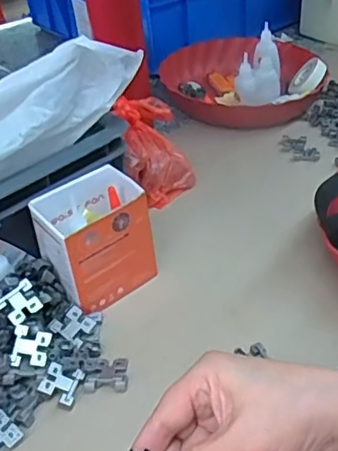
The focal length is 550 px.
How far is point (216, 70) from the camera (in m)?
0.77
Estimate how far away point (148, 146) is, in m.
0.60
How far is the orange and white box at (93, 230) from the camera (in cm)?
50.1
